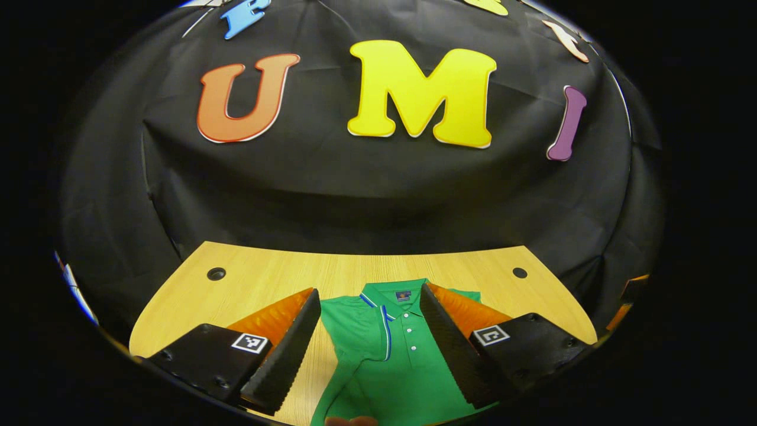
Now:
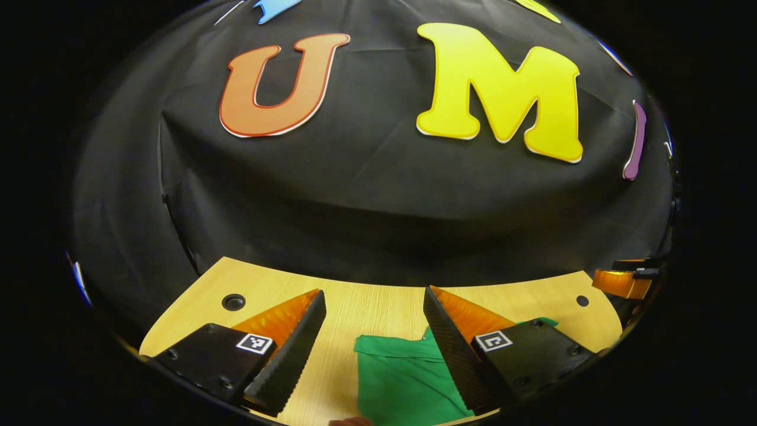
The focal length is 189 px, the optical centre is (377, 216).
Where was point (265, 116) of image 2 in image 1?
[235, 126]
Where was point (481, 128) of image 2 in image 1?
[396, 127]
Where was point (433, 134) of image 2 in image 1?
[359, 134]
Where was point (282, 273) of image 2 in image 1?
[254, 249]
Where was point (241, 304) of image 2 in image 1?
[222, 276]
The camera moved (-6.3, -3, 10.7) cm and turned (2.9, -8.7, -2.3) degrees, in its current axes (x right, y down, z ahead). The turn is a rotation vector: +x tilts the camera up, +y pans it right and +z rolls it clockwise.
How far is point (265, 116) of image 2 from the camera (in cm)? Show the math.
In image 1: (235, 126)
Lens distortion: too large to triangulate
Depth ≈ 25.3 cm
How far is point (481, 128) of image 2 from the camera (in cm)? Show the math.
In image 1: (396, 127)
Lens distortion: too large to triangulate
Depth ≈ 25.5 cm
